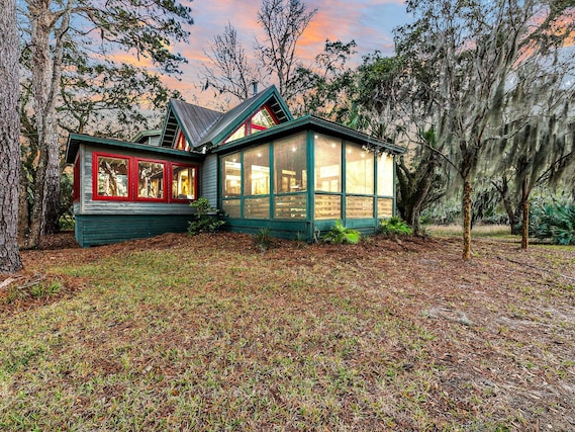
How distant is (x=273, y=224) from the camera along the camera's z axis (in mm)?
7881

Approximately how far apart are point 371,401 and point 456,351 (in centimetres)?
108

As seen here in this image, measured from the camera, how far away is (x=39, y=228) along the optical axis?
7.43 meters

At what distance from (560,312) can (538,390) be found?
205 cm

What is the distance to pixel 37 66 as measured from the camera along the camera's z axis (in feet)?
29.6

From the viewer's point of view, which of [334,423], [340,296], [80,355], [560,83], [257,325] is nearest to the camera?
[334,423]

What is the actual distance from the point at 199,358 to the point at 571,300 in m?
4.67

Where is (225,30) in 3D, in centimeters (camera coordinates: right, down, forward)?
(-423, -1261, 1816)

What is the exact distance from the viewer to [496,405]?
1.71 meters

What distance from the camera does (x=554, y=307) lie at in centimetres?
341

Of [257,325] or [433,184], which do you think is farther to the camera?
[433,184]

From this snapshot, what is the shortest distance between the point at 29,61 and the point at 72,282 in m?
13.0

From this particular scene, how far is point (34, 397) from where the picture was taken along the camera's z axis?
1.65 m

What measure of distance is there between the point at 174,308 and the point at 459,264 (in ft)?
17.6

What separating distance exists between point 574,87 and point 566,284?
458cm

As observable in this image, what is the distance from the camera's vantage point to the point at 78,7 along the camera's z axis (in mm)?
7700

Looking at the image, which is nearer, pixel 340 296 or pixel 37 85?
pixel 340 296

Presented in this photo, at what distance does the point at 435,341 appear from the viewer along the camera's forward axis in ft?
8.10

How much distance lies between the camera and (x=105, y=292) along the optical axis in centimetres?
356

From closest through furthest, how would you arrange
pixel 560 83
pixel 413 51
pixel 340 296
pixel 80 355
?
pixel 80 355
pixel 340 296
pixel 560 83
pixel 413 51

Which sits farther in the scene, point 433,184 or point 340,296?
point 433,184

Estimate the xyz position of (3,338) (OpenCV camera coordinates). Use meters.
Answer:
(-2.54, 1.09, 2.32)

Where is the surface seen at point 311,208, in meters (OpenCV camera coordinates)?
(0.62, -0.19, 6.99)
